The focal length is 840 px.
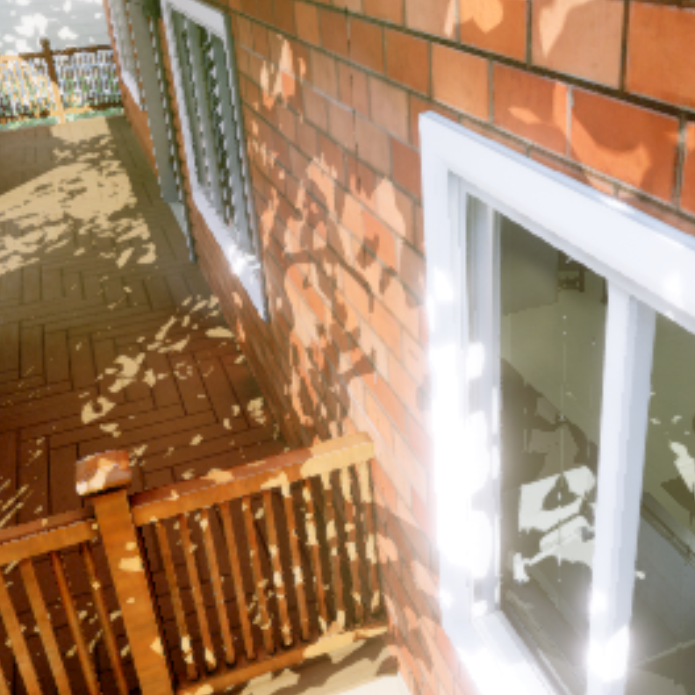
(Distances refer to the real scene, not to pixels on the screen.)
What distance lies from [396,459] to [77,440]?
258 centimetres

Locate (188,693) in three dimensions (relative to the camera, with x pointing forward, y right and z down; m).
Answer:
(2.91, -0.52, 1.13)

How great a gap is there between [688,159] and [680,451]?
3342mm

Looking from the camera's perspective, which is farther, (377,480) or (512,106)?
(377,480)

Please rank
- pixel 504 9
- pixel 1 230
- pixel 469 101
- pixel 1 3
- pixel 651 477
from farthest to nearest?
1. pixel 1 3
2. pixel 1 230
3. pixel 651 477
4. pixel 469 101
5. pixel 504 9

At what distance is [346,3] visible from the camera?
6.57ft

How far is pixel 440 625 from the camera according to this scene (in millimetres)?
2445

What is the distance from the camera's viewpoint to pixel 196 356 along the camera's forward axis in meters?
5.25

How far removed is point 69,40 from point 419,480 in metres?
18.4

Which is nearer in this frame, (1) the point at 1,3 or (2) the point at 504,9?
(2) the point at 504,9

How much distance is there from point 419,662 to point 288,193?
166cm

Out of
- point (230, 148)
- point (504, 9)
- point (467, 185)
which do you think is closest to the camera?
point (504, 9)

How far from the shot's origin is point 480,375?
184cm

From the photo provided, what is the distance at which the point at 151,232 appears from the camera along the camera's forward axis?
724 centimetres

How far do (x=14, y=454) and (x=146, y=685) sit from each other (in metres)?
2.06

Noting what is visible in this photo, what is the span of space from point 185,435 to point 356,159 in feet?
8.66

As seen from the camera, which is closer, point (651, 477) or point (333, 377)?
point (333, 377)

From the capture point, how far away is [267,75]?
2961mm

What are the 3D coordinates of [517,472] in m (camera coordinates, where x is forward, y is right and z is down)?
(2.62, 0.53, 0.38)

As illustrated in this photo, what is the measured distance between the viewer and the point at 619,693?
159 centimetres

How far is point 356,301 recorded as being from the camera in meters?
2.52

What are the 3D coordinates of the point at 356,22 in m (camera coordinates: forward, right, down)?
(1.96, 0.03, -0.78)

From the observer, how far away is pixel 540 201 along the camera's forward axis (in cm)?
128
